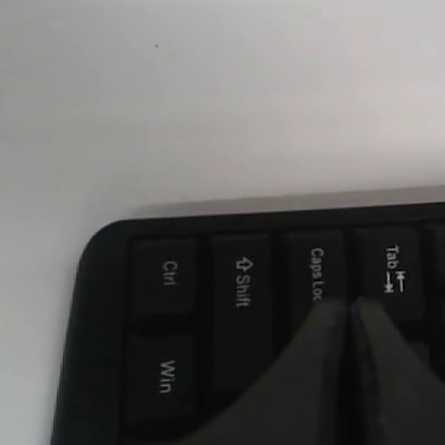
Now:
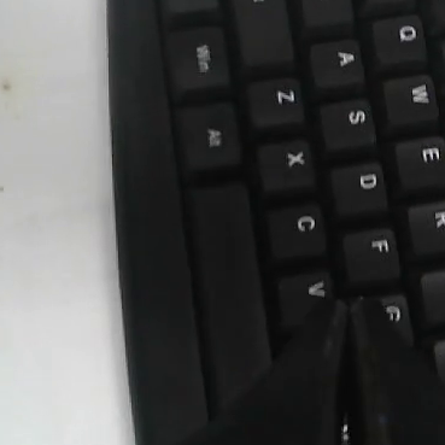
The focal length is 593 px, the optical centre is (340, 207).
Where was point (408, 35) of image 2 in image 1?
hidden
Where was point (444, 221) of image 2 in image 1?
out of view
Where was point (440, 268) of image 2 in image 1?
out of view
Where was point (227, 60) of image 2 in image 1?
[195, 379]
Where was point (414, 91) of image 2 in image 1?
hidden
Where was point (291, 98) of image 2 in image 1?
hidden
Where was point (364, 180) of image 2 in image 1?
out of view
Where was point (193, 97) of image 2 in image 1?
[149, 421]
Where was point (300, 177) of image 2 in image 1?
out of view
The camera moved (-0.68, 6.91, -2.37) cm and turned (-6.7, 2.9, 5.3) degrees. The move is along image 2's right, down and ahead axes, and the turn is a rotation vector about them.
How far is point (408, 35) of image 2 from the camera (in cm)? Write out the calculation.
Same point in image 1: hidden, so can't triangulate
Depth ≈ 17.1 cm
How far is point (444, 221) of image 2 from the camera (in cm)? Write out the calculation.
Same point in image 1: out of view, so can't triangulate
Depth ≈ 16.2 cm
